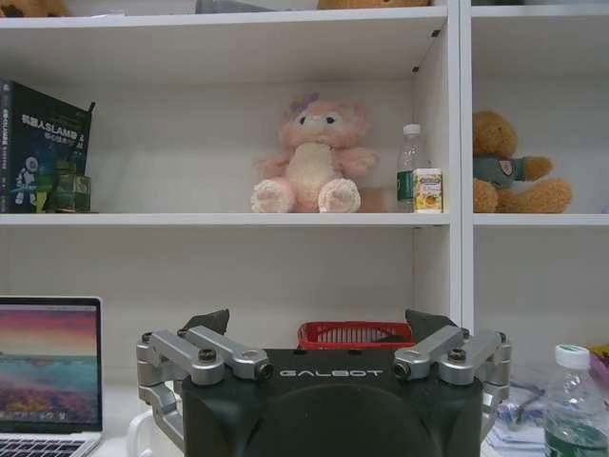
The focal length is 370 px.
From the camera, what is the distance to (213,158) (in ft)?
2.837

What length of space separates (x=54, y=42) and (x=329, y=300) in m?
0.747

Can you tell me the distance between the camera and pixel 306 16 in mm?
618

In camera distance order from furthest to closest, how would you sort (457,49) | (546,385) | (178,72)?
1. (178,72)
2. (546,385)
3. (457,49)

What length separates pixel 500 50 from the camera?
714 mm

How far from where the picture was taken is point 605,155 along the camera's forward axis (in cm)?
82.6

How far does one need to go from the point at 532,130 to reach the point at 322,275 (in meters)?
0.576

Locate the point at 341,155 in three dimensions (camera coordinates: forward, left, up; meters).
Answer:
(0.746, -0.082, 0.153)

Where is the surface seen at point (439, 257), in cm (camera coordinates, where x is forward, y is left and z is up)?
(66.1, -24.8, -4.6)

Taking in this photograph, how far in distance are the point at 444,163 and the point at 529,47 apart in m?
0.310

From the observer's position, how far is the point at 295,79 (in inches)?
33.15

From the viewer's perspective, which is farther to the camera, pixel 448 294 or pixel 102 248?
pixel 102 248

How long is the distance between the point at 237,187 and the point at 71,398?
50.9 centimetres

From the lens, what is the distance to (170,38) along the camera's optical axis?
67.1 cm

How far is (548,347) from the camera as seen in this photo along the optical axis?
2.716 ft

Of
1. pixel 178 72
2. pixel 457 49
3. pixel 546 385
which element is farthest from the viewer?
pixel 178 72

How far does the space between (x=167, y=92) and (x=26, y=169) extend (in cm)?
33.9

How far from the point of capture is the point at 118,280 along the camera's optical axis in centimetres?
87.0

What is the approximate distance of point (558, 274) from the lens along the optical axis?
0.828m

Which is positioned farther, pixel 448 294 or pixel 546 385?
pixel 546 385

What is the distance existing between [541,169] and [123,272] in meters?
0.937

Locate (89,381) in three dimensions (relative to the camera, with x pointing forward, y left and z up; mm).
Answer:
(548, 311, -221)

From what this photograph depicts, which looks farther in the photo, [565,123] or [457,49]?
[565,123]
